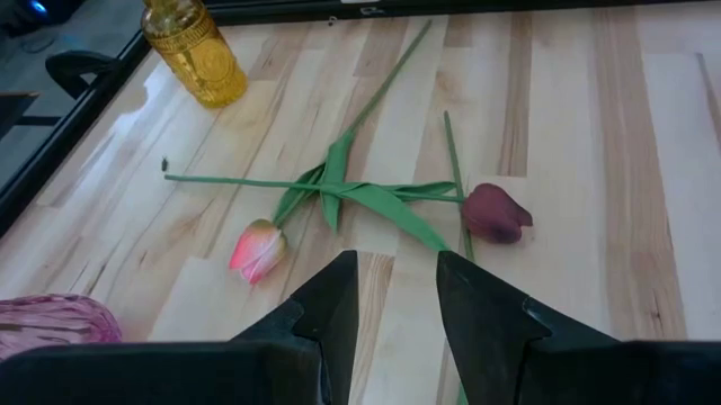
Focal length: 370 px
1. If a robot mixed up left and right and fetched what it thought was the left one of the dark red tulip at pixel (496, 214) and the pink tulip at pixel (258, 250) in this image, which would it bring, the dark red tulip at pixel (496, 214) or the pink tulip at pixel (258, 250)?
The dark red tulip.
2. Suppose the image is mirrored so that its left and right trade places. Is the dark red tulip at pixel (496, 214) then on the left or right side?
Left.
